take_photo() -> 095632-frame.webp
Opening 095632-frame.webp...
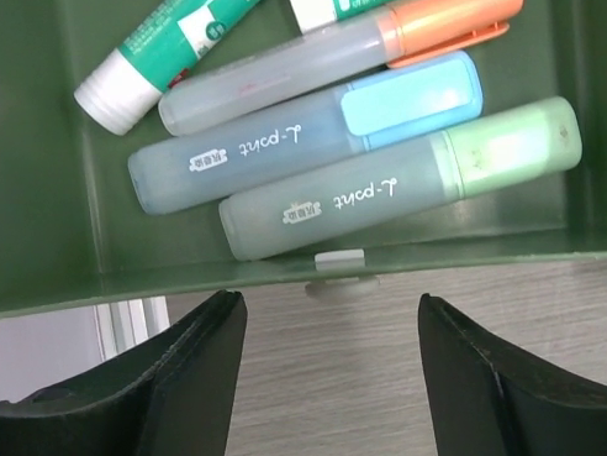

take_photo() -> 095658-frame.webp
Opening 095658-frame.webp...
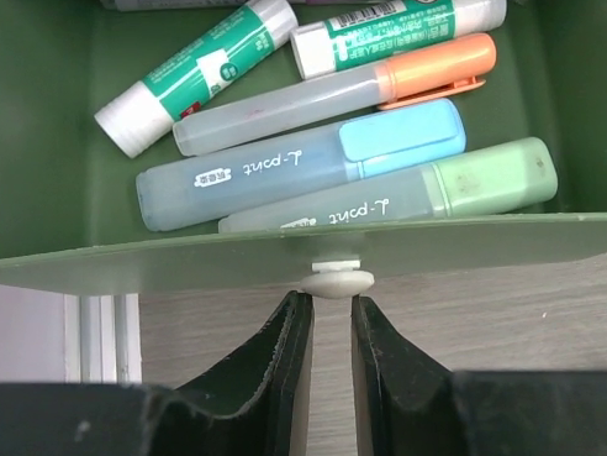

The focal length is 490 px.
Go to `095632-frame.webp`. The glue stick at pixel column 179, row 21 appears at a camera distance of 6 in.
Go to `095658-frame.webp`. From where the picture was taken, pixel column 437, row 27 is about 7 in away.
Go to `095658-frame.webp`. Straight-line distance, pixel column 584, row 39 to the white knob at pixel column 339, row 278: 4 in.
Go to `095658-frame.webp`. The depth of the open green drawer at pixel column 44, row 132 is 6 in.
